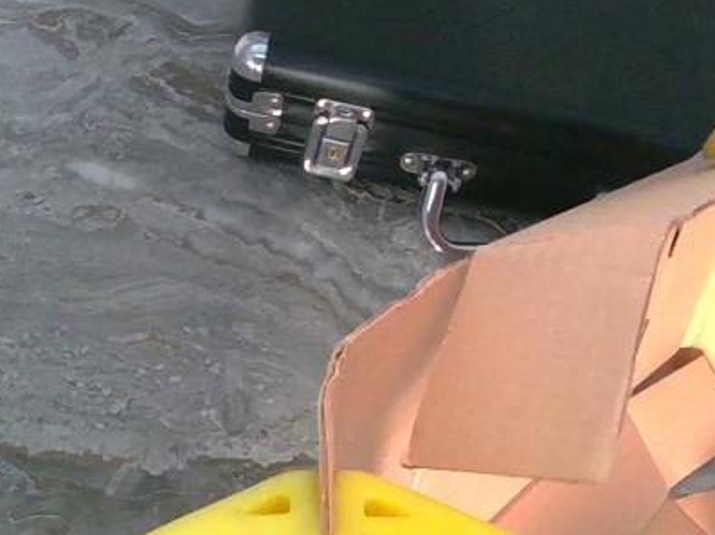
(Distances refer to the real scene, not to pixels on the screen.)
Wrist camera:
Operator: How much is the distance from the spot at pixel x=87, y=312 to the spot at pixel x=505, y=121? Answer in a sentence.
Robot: As the crow flies, the spot at pixel x=87, y=312 to the spot at pixel x=505, y=121 is 19.4 centimetres.
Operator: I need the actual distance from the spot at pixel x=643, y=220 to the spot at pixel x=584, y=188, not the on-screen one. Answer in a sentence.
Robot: The direct distance between the spot at pixel x=643, y=220 and the spot at pixel x=584, y=188 works out to 24.0 centimetres.
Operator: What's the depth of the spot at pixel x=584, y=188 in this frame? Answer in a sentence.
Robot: The scene depth at the spot at pixel x=584, y=188 is 33.9 centimetres.
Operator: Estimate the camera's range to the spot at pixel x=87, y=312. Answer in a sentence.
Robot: Relative to the camera, the spot at pixel x=87, y=312 sits at a depth of 26.7 centimetres.
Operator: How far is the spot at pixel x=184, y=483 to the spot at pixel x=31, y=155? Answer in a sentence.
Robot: The straight-line distance between the spot at pixel x=184, y=483 and the spot at pixel x=31, y=155 is 17.1 centimetres.
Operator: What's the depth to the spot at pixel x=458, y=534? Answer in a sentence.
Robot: The spot at pixel x=458, y=534 lies at roughly 7.4 centimetres from the camera.
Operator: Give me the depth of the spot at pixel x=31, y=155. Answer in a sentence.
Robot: In this image, the depth of the spot at pixel x=31, y=155 is roughly 31.1 centimetres.
